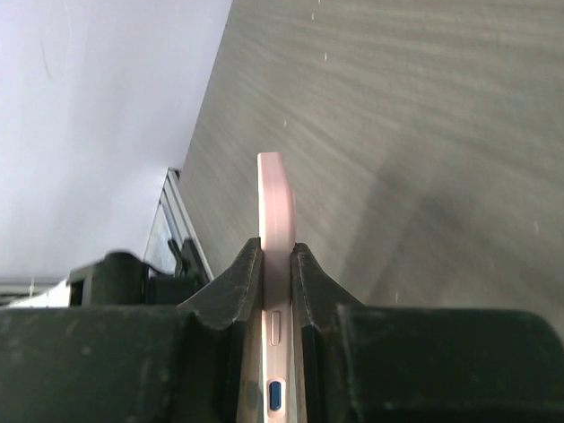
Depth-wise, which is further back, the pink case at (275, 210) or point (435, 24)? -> The farther one is point (435, 24).
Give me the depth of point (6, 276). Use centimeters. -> 66.2 centimeters or so.
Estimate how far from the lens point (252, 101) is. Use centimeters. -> 41.5 centimeters.
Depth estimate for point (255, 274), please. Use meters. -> Point (255, 274) sits about 0.104 meters away.
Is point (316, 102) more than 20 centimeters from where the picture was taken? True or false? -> true
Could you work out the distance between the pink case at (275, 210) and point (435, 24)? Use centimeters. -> The distance is about 17.0 centimeters.
